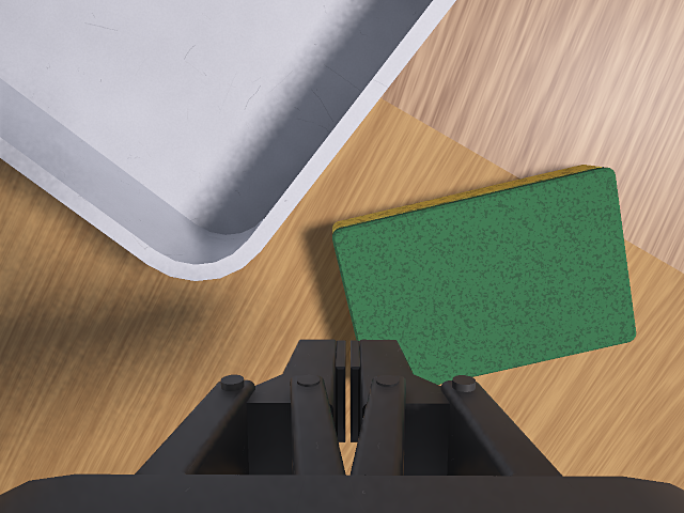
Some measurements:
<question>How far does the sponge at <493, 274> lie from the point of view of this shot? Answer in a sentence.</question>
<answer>In this image, the depth of the sponge at <493, 274> is roughly 22.9 centimeters.</answer>
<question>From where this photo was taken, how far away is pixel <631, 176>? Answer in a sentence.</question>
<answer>Pixel <631, 176> appears at a camera distance of 24.7 centimeters.</answer>
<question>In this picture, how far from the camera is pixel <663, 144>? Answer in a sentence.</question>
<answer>Pixel <663, 144> appears at a camera distance of 24.4 centimeters.</answer>
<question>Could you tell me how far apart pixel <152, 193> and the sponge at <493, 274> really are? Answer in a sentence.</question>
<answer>The estimated distance from the sponge at <493, 274> to pixel <152, 193> is 14.1 centimeters.</answer>
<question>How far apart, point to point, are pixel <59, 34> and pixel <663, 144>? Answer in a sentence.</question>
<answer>The straight-line distance between pixel <59, 34> and pixel <663, 144> is 24.8 centimeters.</answer>
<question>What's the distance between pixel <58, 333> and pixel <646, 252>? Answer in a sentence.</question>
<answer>The straight-line distance between pixel <58, 333> and pixel <646, 252> is 25.9 centimeters.</answer>
